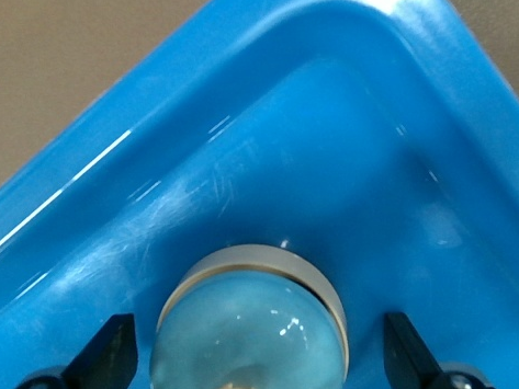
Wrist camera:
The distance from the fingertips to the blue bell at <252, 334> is 5.6 cm.
